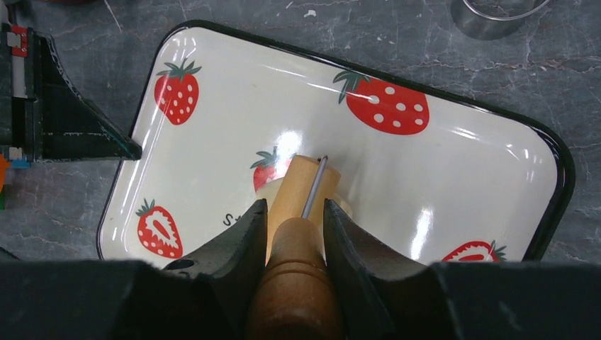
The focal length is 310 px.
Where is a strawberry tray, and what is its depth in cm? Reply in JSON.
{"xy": [456, 187], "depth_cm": 23.1}
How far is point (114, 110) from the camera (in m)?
0.33
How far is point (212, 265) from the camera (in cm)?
7.3
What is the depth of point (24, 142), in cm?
23.2
